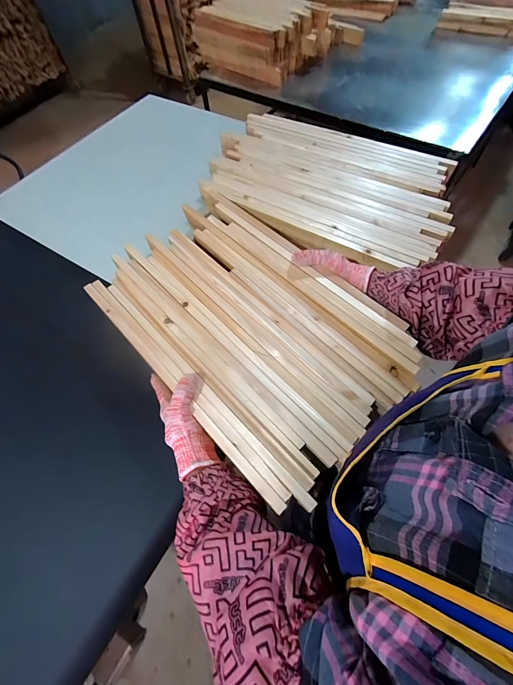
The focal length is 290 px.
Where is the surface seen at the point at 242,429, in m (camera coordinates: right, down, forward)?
(-0.019, 0.118, 0.398)

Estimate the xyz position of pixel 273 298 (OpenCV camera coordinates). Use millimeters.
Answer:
(29, -77, 506)

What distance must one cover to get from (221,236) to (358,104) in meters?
1.14

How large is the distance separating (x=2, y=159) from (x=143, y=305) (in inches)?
33.77

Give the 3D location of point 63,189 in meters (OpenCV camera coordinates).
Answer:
(-0.598, -0.473, 0.902)

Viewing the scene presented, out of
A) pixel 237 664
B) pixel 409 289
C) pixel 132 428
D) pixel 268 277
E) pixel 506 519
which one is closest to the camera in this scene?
pixel 506 519

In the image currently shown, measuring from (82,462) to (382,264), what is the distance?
0.70 metres

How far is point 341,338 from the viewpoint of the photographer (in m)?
0.46

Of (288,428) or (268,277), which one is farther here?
(268,277)

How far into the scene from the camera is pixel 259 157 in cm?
68.1

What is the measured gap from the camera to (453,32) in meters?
1.43

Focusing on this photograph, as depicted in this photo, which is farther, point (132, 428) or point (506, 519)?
point (132, 428)

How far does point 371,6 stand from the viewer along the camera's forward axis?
158.2 cm

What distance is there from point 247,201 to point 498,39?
1.83 metres

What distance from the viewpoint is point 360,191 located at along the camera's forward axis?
24.07 inches

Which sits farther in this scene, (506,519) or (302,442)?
(302,442)

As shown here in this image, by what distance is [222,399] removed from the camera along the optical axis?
421 millimetres

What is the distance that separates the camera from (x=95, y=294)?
52.6cm

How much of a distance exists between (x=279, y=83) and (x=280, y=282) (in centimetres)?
136.5

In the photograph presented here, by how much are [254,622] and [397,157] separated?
827 millimetres

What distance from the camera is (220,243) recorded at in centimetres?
56.9

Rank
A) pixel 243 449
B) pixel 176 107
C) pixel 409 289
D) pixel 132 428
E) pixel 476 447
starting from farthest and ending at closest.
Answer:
1. pixel 176 107
2. pixel 132 428
3. pixel 409 289
4. pixel 243 449
5. pixel 476 447

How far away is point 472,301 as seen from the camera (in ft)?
1.17
